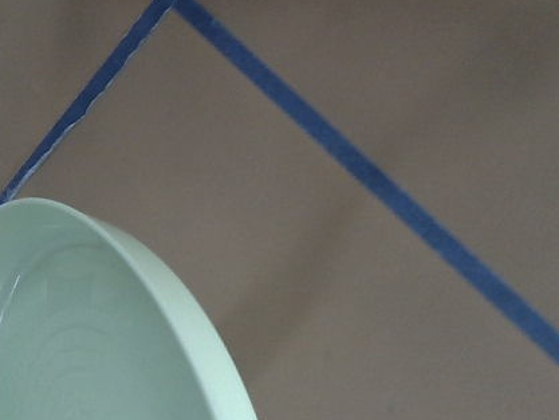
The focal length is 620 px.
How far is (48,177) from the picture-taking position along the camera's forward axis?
0.315 metres

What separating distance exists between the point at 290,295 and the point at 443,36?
0.128 meters

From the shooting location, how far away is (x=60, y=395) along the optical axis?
8.58 inches

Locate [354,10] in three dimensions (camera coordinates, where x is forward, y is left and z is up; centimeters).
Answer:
(27.5, -3.2, 8.6)

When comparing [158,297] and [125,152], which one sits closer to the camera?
[158,297]

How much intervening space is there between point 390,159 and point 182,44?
111mm

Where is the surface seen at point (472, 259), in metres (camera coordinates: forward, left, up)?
(0.266, -0.080, -0.021)

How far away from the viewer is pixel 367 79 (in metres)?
0.274

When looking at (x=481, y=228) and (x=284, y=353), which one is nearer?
(x=481, y=228)

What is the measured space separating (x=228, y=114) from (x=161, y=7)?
0.062 m

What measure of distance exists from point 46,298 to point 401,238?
0.148 metres

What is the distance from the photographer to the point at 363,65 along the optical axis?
0.274 meters

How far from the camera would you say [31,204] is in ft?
0.669

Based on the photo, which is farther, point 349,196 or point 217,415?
point 349,196

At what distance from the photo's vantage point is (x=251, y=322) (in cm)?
28.9

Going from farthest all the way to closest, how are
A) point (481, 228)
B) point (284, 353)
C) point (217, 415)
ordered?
1. point (284, 353)
2. point (481, 228)
3. point (217, 415)

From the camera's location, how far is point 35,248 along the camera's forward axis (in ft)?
0.723

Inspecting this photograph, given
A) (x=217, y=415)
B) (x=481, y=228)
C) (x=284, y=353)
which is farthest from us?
(x=284, y=353)

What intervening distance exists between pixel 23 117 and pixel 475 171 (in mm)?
221

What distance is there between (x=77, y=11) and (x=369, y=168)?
16.5cm

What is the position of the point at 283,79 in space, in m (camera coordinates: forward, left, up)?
(0.282, -0.002, 0.058)

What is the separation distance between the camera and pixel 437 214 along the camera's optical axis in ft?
0.879

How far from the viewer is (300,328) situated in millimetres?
283
